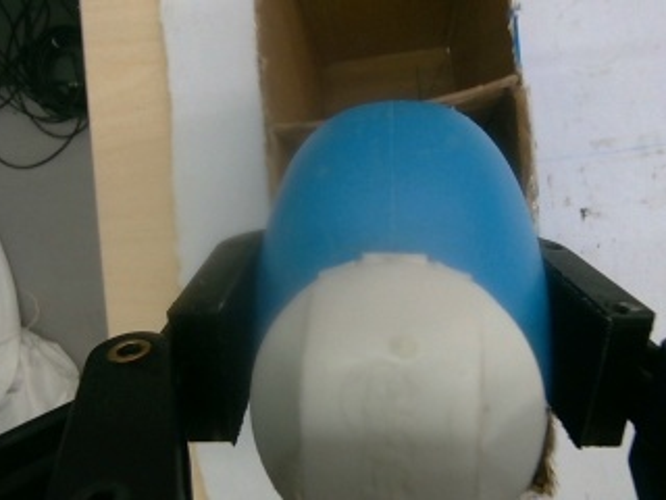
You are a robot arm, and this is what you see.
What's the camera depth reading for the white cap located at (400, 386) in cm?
5.6
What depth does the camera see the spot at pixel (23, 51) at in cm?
111.0
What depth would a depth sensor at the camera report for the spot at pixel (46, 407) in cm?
109.0
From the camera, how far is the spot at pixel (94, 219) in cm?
112.4
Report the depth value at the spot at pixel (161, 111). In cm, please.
38.6
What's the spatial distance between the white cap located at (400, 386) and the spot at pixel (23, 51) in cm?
139.4
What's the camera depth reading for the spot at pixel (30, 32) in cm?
110.2
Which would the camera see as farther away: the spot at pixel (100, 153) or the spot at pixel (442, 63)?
spot at pixel (100, 153)
